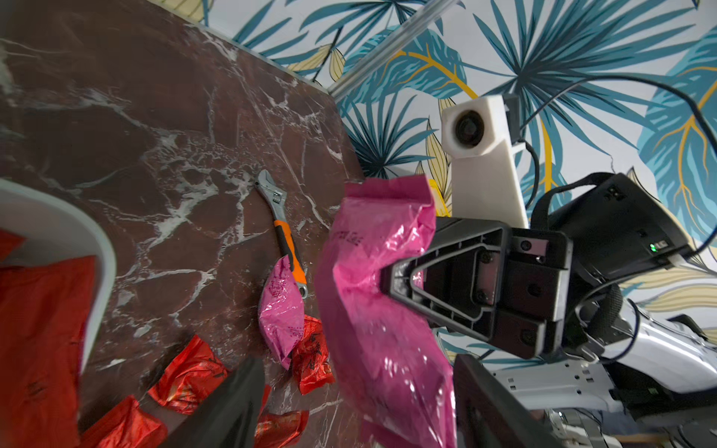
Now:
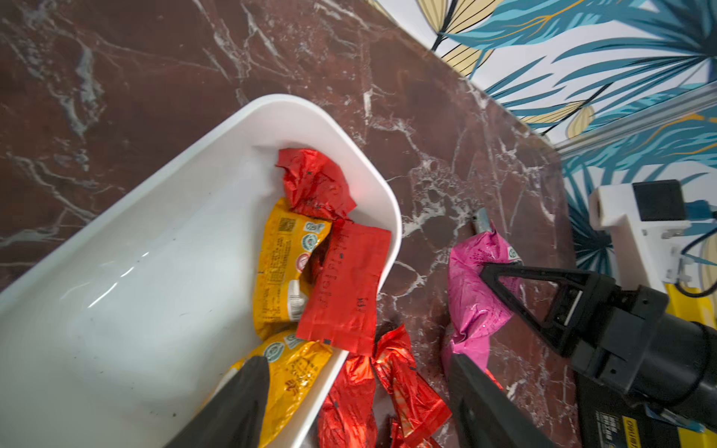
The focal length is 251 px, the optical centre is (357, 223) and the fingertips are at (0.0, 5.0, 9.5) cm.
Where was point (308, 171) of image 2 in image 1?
out of view
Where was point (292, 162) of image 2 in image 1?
out of view
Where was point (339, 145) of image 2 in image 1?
out of view
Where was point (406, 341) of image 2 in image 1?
[204, 352]
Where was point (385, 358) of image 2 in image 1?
[179, 387]
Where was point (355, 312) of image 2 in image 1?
[27, 406]
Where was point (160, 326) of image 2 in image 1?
out of view
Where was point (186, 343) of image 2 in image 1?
out of view
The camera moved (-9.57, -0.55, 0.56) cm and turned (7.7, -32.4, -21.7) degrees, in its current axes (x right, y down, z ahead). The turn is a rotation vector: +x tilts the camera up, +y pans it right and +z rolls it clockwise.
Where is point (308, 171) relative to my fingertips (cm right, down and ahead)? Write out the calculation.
In image 1: out of view, so can't triangulate
Depth ≈ 23.0 cm
Right of the camera ≈ -4.5 cm
Down from the camera ≈ -4.4 cm
From the fingertips = (right, down, depth) - fingertips = (-4.5, -4.4, 23.0) - (0.0, 5.0, 9.5) = (-4.5, -9.4, 13.5) cm
Would closing now pinch that exact spot? no
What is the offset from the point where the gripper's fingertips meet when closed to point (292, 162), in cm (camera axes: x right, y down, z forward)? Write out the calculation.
In image 1: out of view, so can't triangulate
Depth ≈ 22.2 cm
Right of the camera ≈ -5.7 cm
Down from the camera ≈ -5.0 cm
From the fingertips = (right, down, depth) - fingertips = (-5.7, -5.0, 22.2) - (0.0, 5.0, 9.5) = (-5.7, -10.0, 12.7) cm
Would closing now pinch that exact spot? no
